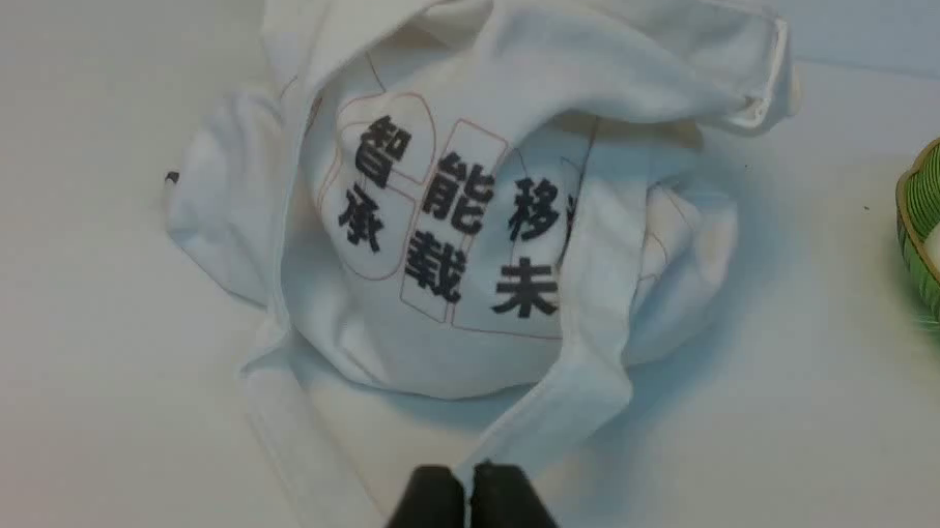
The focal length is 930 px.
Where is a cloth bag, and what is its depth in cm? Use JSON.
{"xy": [449, 197], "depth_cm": 25.3}
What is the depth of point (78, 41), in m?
0.464
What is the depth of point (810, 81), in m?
0.595
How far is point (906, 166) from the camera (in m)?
0.529
